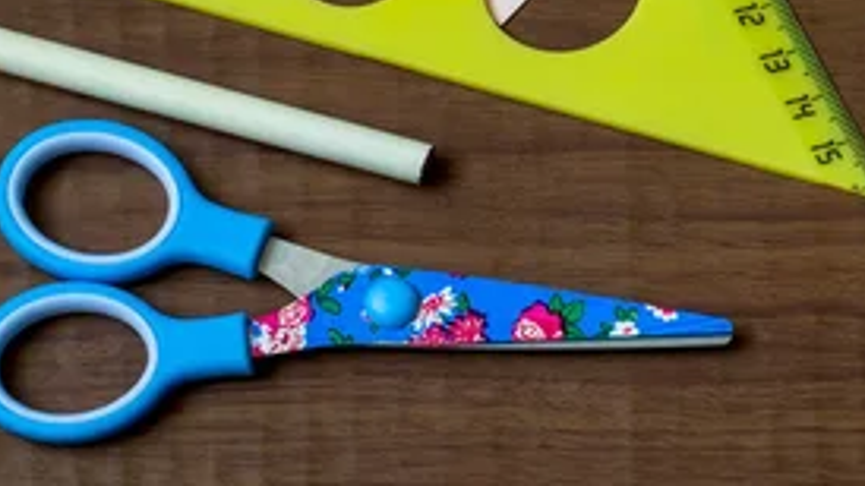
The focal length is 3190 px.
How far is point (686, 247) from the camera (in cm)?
61.5
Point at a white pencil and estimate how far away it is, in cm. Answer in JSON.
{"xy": [131, 83], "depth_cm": 61.7}
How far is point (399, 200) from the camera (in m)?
0.617
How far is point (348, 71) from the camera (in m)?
0.623
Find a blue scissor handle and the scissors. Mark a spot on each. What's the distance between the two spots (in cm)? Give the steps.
Blue scissor handle: pixel (131, 408), depth ≈ 60.4 cm
Scissors: pixel (285, 329), depth ≈ 60.3 cm
Offset across the image ≈ 3.3 cm
Depth offset = 60.4 - 60.3 = 0.1 cm
Distance = sqrt(offset across the image^2 + depth offset^2) = sqrt(3.3^2 + 0.1^2) = 3.3 cm
